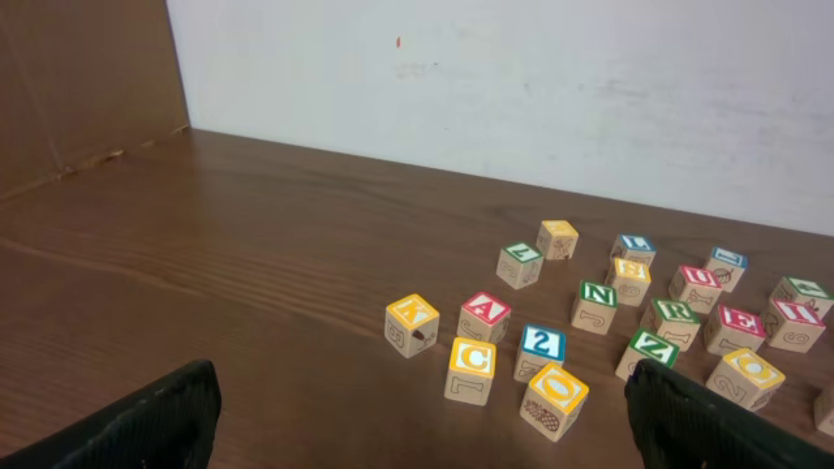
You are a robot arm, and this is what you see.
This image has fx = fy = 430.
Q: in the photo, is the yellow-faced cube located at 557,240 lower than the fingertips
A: No.
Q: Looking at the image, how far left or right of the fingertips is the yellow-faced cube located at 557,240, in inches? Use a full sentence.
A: The horizontal offset in the image from the tool tip to the yellow-faced cube located at 557,240 is 5.5 in to the right.
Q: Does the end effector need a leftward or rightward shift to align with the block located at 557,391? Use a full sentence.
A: Measured against the claw, the block located at 557,391 lies right.
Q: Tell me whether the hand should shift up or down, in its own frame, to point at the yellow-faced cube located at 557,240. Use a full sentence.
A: For pointing at the yellow-faced cube located at 557,240, the required vertical shift in the tool frame is down.
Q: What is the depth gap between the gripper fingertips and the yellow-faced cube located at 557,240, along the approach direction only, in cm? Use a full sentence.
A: The forward distance from the fingertips along the approach axis to the yellow-faced cube located at 557,240 is 31.6 cm.
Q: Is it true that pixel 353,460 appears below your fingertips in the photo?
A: Yes.
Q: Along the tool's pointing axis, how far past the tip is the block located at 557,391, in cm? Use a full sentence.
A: Only counting the approach direction, the block located at 557,391 is forward of the fingertip plane by 12.4 cm.
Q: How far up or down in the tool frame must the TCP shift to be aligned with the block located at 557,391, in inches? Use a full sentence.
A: The up/down move of the end effector in its own frame that lines it up with the block located at 557,391 is 5.2 in down.
